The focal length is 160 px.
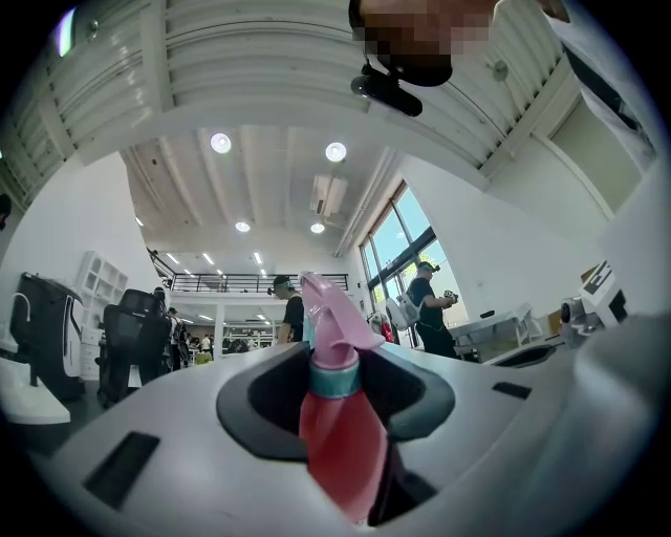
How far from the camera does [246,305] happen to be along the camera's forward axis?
538.4 centimetres

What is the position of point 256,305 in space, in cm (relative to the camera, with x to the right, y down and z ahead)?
(-295.4, 151.9, 553.7)

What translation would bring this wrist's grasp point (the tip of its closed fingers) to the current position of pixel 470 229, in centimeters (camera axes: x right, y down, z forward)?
(217.9, -64.3, 193.9)

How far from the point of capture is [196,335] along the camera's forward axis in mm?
5493

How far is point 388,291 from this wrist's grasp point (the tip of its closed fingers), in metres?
5.045

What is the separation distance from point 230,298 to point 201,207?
396.7 cm

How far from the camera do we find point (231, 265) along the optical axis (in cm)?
627.1

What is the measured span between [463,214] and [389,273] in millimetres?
2809

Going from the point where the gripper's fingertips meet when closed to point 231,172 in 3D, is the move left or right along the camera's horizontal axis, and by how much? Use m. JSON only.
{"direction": "left", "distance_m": 3.531}

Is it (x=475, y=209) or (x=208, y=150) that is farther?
(x=208, y=150)

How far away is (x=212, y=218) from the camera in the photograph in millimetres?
5816

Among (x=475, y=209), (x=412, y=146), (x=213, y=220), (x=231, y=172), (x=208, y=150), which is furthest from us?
(x=213, y=220)

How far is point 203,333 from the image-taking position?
5662 millimetres

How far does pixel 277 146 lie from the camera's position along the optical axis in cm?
394.3

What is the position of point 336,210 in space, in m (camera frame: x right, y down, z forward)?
(0.062, -2.060, 5.666)

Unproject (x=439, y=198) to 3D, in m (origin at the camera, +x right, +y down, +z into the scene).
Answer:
(2.036, -1.296, 2.586)

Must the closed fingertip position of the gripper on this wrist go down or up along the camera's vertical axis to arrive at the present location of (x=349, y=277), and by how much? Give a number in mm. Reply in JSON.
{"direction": "down", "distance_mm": 472}

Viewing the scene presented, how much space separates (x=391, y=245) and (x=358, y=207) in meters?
1.759

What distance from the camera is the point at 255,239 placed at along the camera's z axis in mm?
6391

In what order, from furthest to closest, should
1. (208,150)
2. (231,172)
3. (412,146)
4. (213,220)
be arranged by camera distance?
(213,220) > (231,172) > (208,150) > (412,146)

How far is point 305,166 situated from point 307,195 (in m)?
1.196

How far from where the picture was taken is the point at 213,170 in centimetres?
402.8

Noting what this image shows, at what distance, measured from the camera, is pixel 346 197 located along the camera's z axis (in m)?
5.733

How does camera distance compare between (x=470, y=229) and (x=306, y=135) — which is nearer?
(x=470, y=229)

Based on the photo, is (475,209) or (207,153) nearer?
(475,209)

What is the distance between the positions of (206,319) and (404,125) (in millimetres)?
8621

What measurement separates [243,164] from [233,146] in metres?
0.661
